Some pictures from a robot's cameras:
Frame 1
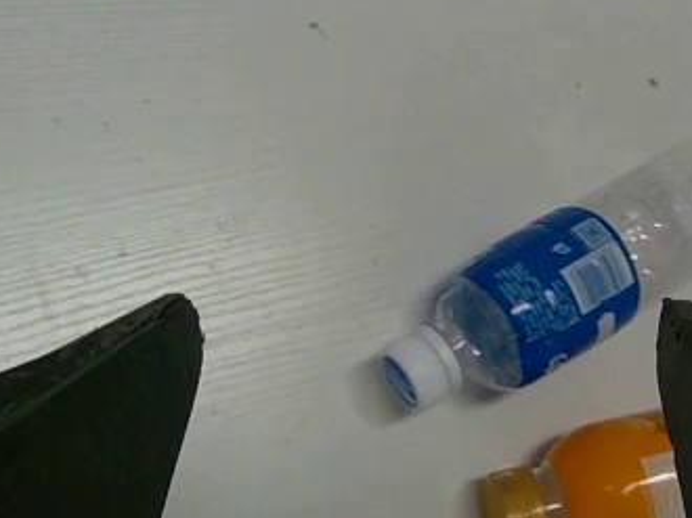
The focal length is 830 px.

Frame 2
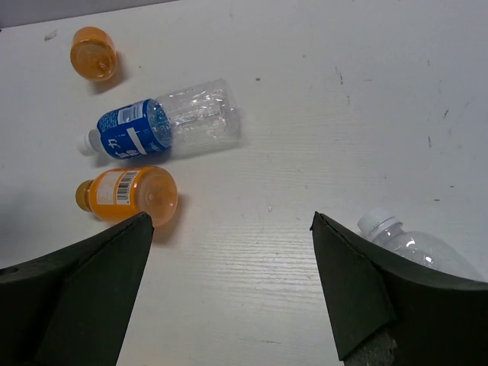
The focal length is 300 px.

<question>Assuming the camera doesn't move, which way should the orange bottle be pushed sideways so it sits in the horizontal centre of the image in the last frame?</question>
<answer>right</answer>
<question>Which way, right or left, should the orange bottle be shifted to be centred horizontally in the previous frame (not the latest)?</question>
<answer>left</answer>
